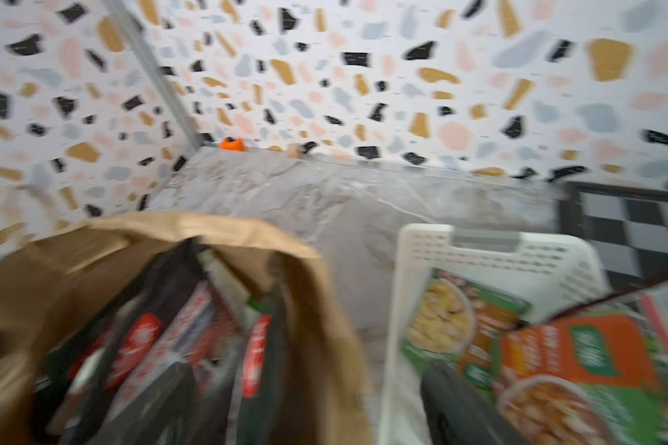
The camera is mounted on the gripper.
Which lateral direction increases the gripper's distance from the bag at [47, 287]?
right
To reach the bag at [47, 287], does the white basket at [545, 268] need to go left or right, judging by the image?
left
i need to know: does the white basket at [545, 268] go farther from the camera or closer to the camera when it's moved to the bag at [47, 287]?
closer
